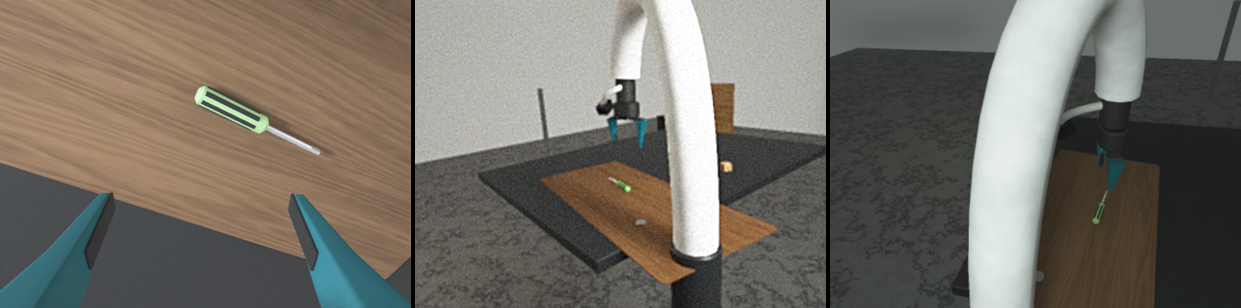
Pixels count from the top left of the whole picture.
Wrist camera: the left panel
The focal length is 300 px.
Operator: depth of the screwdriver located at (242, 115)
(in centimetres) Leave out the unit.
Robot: 22.8
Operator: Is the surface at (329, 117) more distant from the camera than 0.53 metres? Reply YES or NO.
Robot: NO
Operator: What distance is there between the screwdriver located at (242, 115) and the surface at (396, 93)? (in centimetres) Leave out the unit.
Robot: 12.6
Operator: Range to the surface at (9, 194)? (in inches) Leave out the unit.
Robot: 11.0
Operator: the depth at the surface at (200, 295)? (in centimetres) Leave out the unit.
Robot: 35.8
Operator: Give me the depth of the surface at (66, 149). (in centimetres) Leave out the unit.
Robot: 25.5
